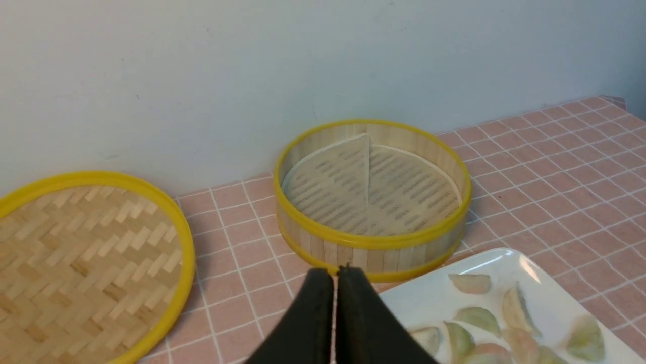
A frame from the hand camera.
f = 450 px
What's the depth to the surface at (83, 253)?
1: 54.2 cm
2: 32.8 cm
1
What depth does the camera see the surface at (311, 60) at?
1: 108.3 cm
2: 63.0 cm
2
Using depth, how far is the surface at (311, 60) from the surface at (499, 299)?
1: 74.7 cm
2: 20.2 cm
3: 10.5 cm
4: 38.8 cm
4
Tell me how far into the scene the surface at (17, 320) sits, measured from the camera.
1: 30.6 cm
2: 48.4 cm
2
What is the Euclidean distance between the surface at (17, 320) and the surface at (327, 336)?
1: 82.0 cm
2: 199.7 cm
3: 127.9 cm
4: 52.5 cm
4
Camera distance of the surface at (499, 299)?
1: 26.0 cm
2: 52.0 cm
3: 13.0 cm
2
